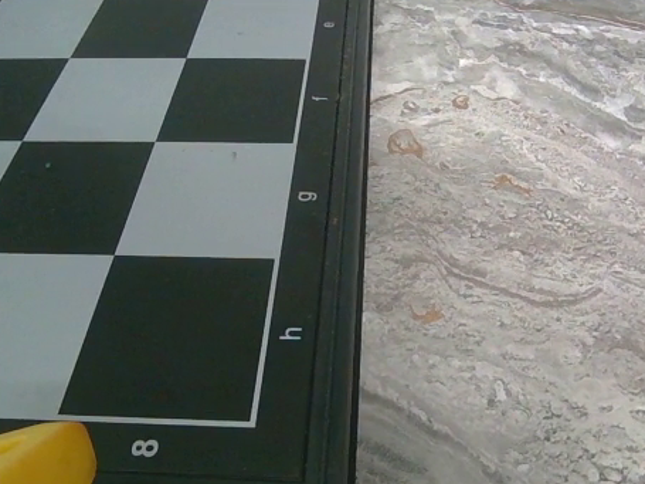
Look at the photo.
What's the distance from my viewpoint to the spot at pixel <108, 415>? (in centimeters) It's roughly 11.6 cm from the lens.
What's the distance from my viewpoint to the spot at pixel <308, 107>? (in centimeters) It's roughly 16.8 cm from the lens.
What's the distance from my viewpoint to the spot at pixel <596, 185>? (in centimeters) It's roughly 19.4 cm from the lens.
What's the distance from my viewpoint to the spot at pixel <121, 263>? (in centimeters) It's roughly 13.9 cm from the lens.
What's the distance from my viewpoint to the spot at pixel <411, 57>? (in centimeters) It's roughly 24.6 cm from the lens.
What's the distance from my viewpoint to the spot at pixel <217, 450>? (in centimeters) It's roughly 11.0 cm from the lens.
